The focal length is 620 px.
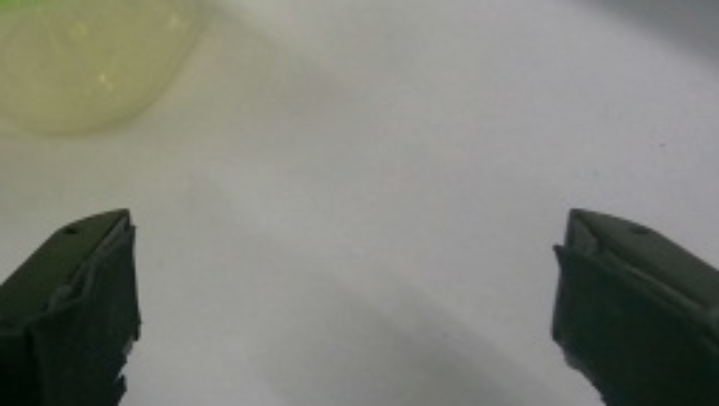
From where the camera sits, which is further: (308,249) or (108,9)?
(108,9)

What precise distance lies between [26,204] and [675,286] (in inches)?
5.53

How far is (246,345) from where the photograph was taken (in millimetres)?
133

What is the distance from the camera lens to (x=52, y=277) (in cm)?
7.3

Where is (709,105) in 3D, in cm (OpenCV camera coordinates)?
(8.8, -2.4, 16.5)

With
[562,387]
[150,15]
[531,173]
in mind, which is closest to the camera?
[562,387]

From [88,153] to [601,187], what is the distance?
0.13 meters

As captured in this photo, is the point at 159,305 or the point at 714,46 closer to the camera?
the point at 159,305

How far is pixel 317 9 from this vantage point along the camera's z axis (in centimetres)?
17.8

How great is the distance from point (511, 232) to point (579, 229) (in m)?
0.05

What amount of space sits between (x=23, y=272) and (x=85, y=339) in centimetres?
1.2

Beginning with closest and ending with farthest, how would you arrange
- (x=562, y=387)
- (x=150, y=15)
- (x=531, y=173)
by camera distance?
(x=562, y=387), (x=531, y=173), (x=150, y=15)

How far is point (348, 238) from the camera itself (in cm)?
14.5

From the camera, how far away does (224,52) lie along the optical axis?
170 mm

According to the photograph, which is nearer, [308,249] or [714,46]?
[308,249]

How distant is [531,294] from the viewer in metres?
0.14

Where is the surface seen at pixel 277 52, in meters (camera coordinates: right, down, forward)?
(-0.023, -0.042, 0.170)

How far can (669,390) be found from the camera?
0.08 meters

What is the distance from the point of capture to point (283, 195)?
0.15m

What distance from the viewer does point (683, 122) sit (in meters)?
0.16

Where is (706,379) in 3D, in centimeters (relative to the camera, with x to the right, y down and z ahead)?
(3.8, 1.9, 7.1)

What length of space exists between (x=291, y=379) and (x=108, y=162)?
73 millimetres

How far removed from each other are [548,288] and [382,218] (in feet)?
0.13
